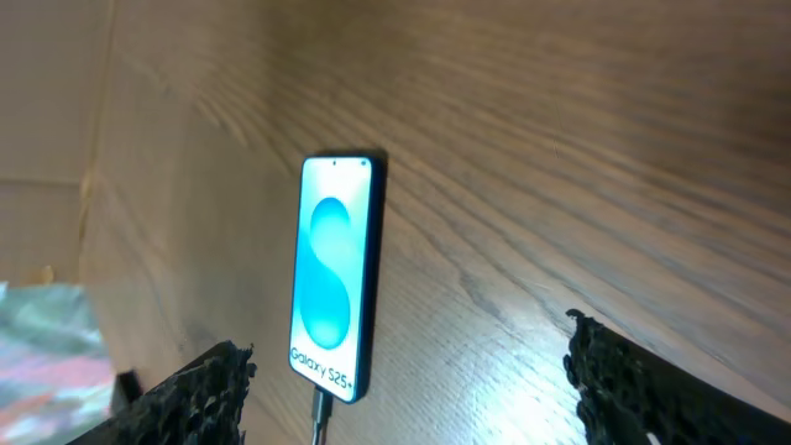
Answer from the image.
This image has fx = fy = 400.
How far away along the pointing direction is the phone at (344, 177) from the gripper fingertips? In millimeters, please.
about 176 millimeters
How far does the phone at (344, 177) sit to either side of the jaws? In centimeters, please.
left: 3.2 centimeters
